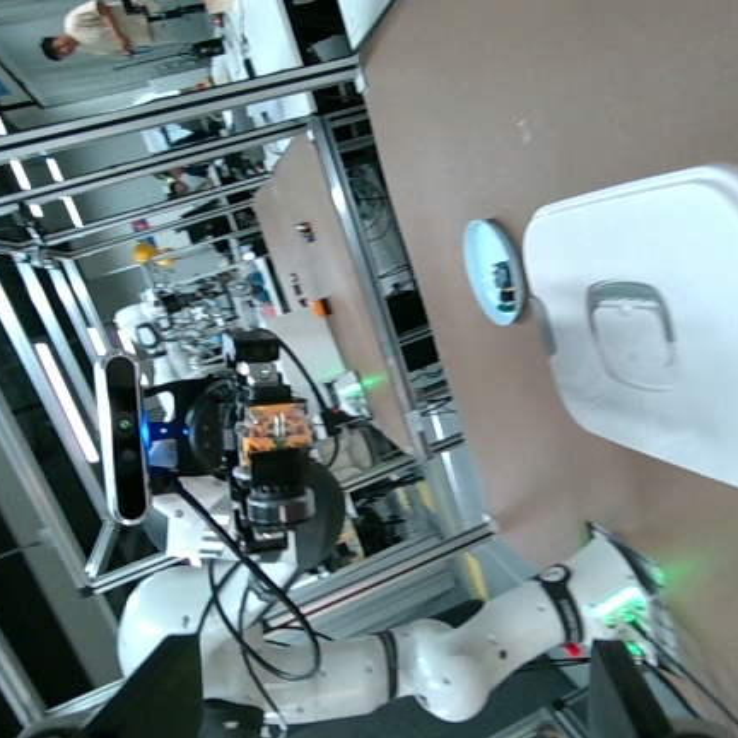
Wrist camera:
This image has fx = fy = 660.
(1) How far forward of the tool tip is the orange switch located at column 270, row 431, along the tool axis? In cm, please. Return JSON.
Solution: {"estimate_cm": 20.0}
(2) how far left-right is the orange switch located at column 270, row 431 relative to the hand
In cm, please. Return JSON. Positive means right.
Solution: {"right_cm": -8.2}
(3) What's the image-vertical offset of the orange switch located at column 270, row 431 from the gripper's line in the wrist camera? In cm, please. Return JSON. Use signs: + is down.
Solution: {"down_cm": -2.7}
